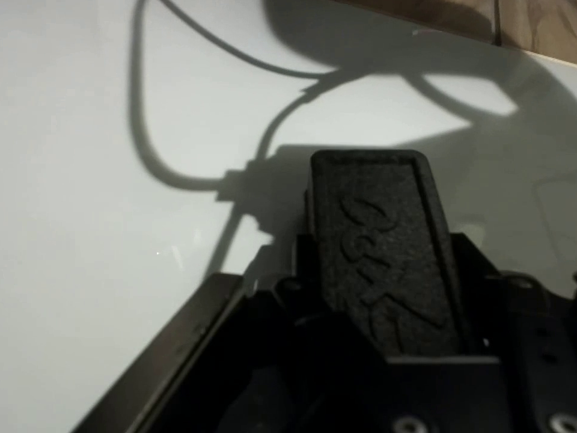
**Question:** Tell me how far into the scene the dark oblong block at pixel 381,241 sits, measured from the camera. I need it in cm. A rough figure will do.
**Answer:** 15 cm.

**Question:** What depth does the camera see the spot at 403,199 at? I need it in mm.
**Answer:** 160 mm.

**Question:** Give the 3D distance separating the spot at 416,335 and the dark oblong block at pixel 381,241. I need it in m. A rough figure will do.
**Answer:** 0.03 m.

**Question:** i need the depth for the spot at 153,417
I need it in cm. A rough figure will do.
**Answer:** 8 cm.

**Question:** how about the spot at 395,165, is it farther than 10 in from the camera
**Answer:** No.

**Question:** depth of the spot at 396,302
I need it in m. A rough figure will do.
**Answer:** 0.13 m.

